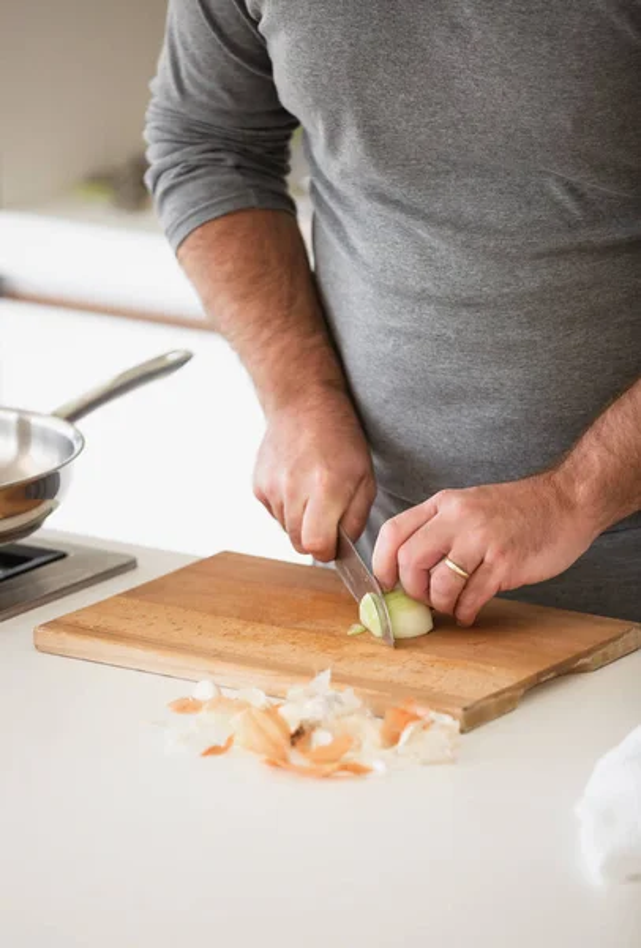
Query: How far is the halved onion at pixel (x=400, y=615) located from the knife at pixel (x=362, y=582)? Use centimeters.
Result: Just about 5.6 centimeters.
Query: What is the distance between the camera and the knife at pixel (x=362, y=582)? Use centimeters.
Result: It's roughly 162.0 centimeters from the lens.
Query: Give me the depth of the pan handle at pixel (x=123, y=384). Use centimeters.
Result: Maybe 174.1 centimeters.
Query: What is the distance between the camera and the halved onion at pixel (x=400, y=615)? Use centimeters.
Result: 157.6 centimeters or so.
